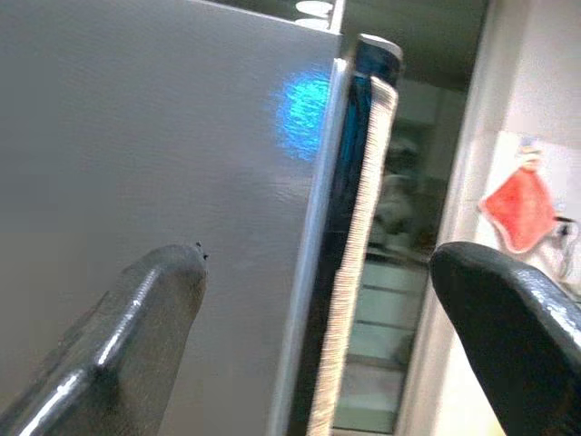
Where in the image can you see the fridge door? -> (136, 164)
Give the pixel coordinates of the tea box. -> Not found.
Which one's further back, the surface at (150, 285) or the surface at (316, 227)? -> The surface at (316, 227).
